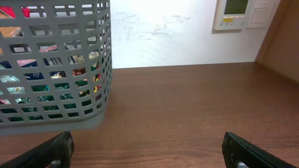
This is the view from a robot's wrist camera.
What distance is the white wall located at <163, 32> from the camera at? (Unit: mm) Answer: 563 mm.
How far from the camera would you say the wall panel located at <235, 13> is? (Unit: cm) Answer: 55 cm.
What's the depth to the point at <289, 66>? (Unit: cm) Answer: 53 cm.
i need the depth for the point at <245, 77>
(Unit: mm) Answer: 535 mm.
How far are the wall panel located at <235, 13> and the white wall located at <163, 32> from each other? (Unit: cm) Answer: 27 cm.
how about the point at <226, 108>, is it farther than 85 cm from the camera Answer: No.
